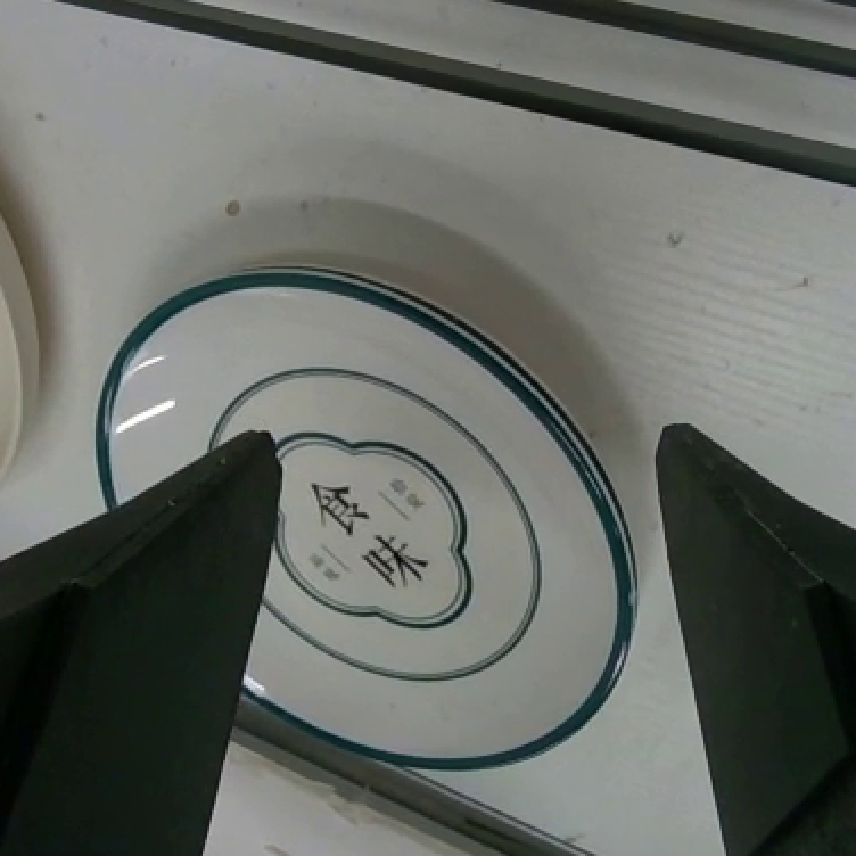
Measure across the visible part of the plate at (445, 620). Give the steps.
Actual size ~ 17.2 cm
Opposite edges: (209, 284), (548, 745)
Apparent size = sqrt((548 - 209)**2 + (745 - 284)**2) = 572 px
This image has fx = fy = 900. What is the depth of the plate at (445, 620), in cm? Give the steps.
Distance from the camera = focal length * actual size / apparent size = 900 * 17.2 / 572 = 27.1 cm
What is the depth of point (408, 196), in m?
0.24
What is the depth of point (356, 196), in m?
0.25
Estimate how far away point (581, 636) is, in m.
0.27
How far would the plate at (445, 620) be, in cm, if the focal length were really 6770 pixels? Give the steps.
Distance from the camera = focal length * actual size / apparent size = 6770 * 17.2 / 572 = 203.6 cm
